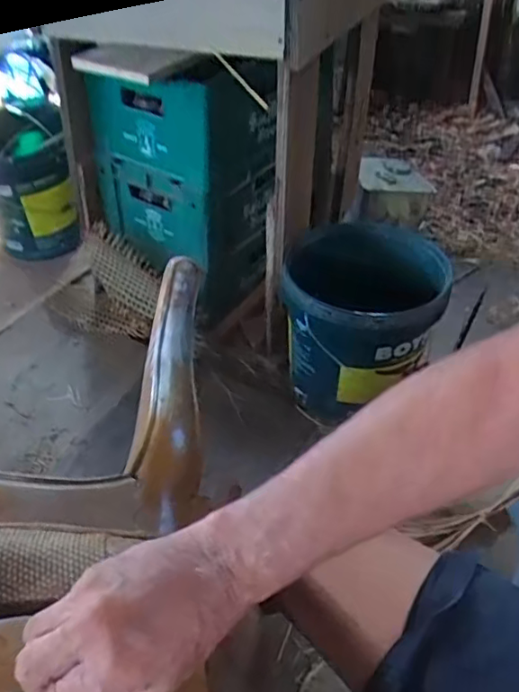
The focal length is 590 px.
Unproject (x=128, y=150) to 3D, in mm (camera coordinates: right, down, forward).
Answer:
(-271, -401, 1213)

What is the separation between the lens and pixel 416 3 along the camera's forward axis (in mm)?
2310

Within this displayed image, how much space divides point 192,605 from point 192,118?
0.977m

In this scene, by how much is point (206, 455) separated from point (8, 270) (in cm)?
88.4

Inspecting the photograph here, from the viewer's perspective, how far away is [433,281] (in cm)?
122.8

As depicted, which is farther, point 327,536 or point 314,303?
point 314,303

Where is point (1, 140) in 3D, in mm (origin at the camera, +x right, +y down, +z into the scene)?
(-715, -568, 1616)

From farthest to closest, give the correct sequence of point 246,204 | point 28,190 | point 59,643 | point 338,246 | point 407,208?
point 407,208
point 28,190
point 246,204
point 338,246
point 59,643

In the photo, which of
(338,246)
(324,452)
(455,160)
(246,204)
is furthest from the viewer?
(455,160)

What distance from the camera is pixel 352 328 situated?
1.024 metres

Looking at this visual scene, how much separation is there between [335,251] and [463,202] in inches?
47.70

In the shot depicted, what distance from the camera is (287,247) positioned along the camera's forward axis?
1.151m

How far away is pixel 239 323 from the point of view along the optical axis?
4.561 feet

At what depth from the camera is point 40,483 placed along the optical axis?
483mm

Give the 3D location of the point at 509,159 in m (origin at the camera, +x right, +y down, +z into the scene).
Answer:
(0.926, -0.691, 2.279)

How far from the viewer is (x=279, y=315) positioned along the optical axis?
129.5 cm

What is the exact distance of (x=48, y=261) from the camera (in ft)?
5.399

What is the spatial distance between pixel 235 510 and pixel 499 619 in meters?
0.245

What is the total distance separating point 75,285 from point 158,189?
1.352 ft

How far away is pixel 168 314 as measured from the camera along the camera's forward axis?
666 millimetres

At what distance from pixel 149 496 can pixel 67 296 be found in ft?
3.522

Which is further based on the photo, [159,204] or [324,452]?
[159,204]

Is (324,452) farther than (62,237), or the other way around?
(62,237)
